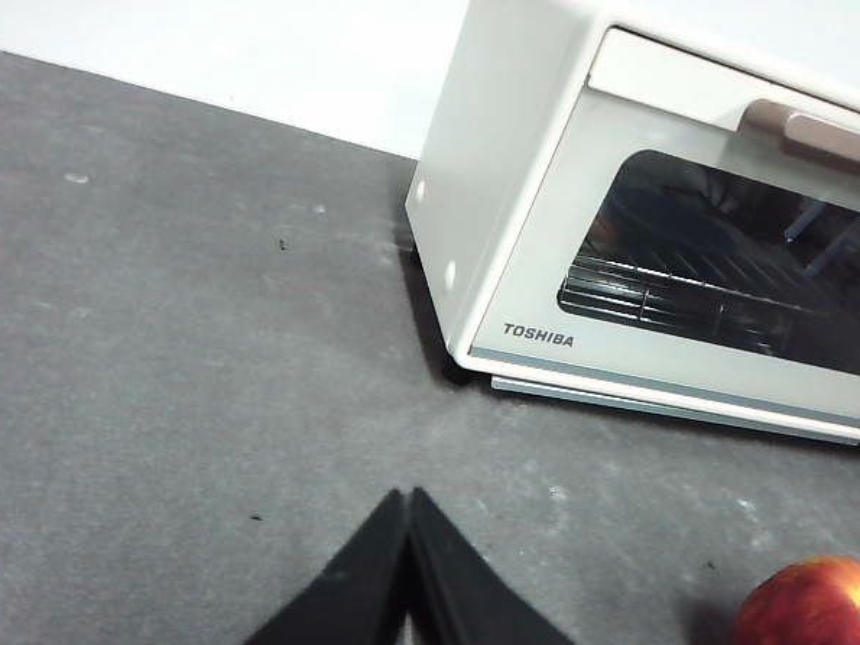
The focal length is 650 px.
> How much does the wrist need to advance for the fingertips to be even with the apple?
Looks like 3.1 inches.
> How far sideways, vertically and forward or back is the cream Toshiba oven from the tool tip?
About 5.3 inches right, 1.8 inches up and 8.2 inches forward.
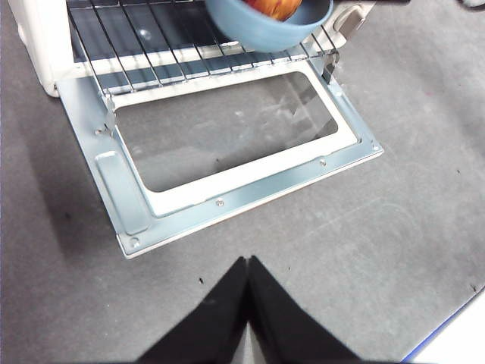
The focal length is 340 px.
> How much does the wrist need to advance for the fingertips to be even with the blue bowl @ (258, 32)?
Looks like 8.9 inches.
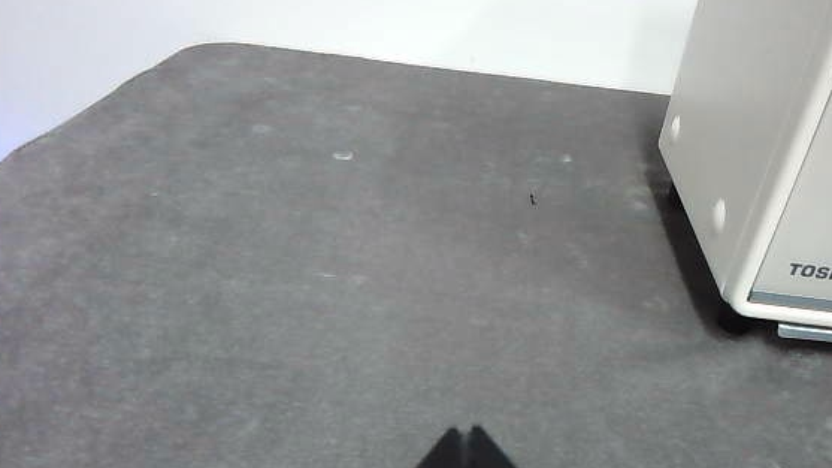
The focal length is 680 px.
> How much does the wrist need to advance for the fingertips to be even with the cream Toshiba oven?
Looks like 7.4 inches.
